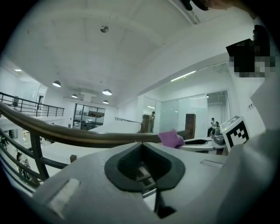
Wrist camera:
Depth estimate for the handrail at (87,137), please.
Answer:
~0.8 feet.
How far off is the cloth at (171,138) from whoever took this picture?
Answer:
~0.7 feet.
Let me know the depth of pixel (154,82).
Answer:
~5.7 feet.
